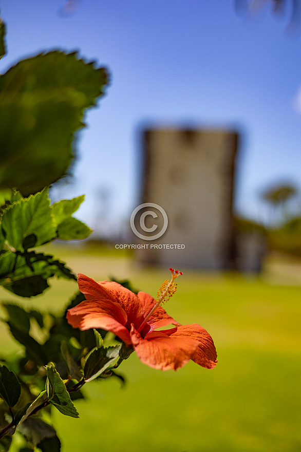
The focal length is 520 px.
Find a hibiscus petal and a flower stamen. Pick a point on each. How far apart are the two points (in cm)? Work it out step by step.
Hibiscus petal: pixel (163, 350), depth ≈ 36.6 cm
Flower stamen: pixel (163, 294), depth ≈ 44.2 cm
Difference in the image plane ≈ 2.9 cm
Depth difference = 44.2 - 36.6 = 7.6 cm
Straight-line distance = √(difference in the image plane² + depth difference²) = √(2.9² + 7.6²) = 8.1 cm
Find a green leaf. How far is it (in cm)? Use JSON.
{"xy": [59, 393], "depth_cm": 39.1}
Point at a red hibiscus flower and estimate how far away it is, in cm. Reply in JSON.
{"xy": [143, 324], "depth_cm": 42.1}
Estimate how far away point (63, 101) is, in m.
0.260
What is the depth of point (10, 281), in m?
0.472
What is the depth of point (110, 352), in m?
0.414
